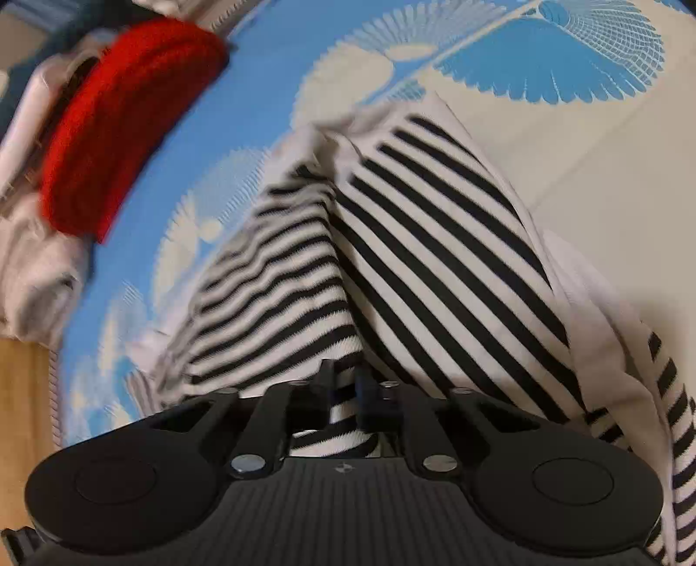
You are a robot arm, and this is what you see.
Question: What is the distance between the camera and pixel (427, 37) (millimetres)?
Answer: 251 mm.

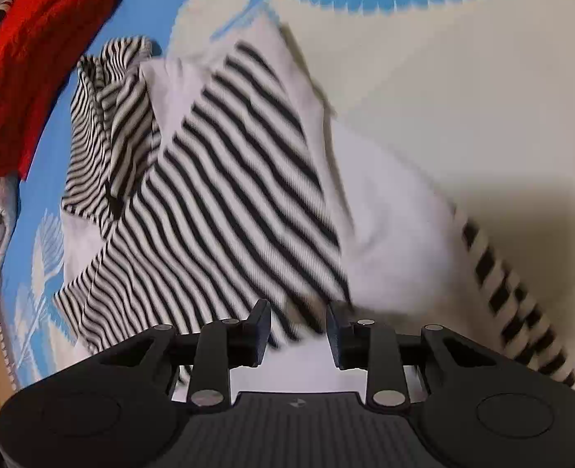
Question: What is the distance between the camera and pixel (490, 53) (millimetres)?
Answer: 146 mm.

